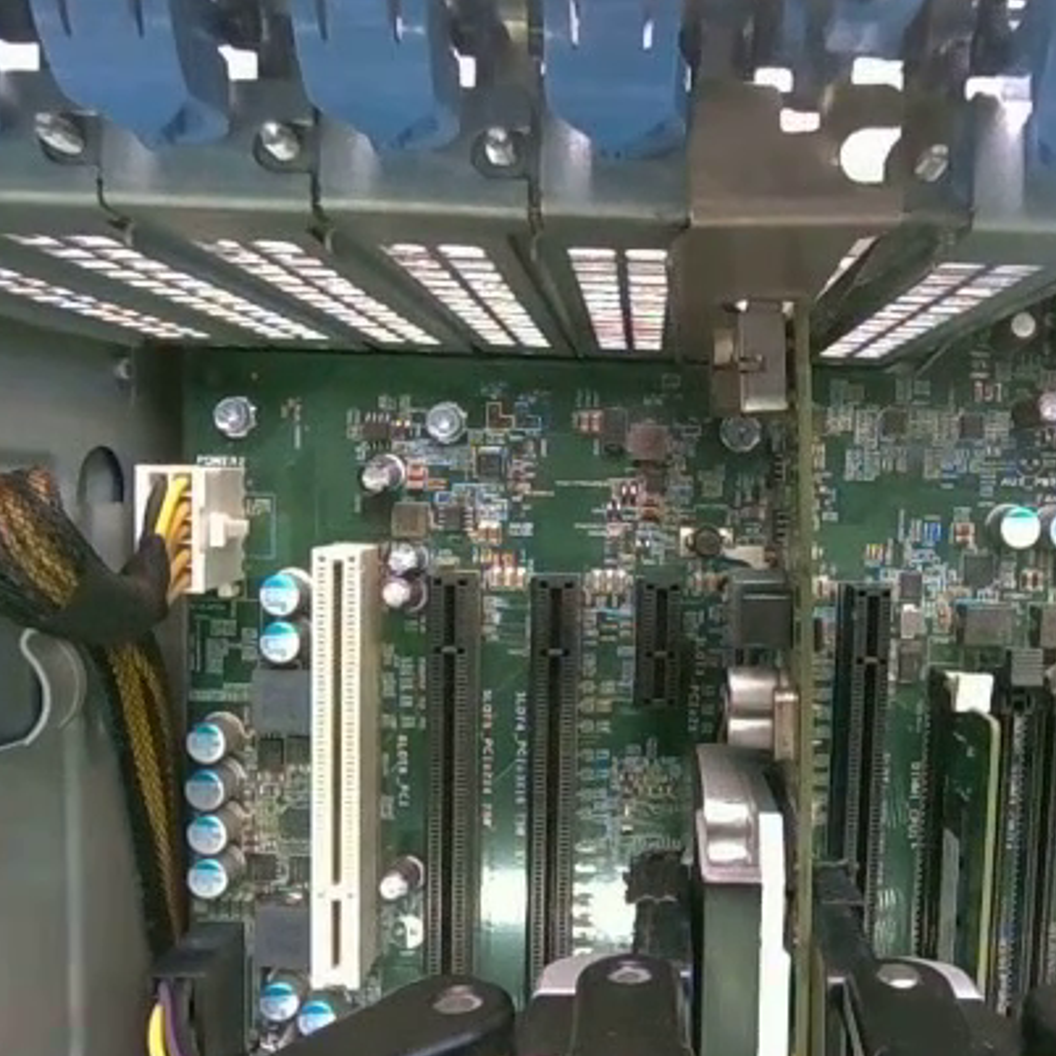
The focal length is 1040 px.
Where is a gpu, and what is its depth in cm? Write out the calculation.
Position in the image: (749, 889)
Edge pixels: (697, 958), (786, 958)
Apparent span = 786 - 697 = 89 px
True span: about 1.1 cm
Distance from the camera = focal length * true span / apparent span = 1040 * 1.1 / 89 = 12.9 cm
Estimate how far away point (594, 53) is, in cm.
8.5
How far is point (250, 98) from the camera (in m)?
0.095
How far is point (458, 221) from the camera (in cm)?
10.1
